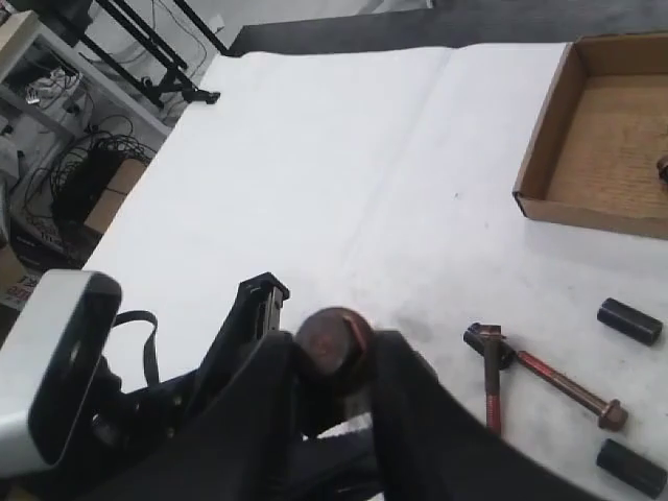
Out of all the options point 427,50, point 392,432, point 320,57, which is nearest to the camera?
point 392,432

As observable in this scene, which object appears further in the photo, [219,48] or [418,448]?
[219,48]

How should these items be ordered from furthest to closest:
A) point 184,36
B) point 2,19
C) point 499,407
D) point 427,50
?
point 184,36 → point 2,19 → point 427,50 → point 499,407

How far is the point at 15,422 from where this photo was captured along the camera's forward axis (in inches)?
6.02

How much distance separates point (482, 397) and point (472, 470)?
329mm

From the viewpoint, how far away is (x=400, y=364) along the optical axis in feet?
0.32

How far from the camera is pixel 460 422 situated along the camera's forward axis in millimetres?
80

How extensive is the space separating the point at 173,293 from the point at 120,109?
7.387ft

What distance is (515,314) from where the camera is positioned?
38.8cm

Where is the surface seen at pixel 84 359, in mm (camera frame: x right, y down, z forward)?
(-90, 47, 185)

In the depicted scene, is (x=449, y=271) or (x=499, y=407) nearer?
(x=499, y=407)

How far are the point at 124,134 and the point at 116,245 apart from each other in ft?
6.05

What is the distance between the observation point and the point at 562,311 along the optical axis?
37.3 centimetres

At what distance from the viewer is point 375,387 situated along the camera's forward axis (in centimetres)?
11.1

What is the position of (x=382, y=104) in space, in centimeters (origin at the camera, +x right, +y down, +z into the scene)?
(5.2, -13.8, 57.4)

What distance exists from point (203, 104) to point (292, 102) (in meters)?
0.18

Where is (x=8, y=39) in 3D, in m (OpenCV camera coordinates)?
(-0.915, -0.529, 1.442)

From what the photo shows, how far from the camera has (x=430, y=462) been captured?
0.226 feet

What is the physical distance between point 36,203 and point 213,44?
1.06m

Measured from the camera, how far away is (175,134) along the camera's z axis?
75.9cm

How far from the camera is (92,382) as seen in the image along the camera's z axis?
7.67 inches

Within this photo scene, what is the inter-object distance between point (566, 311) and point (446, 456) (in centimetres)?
33.9

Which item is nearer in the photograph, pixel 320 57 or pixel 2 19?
pixel 320 57
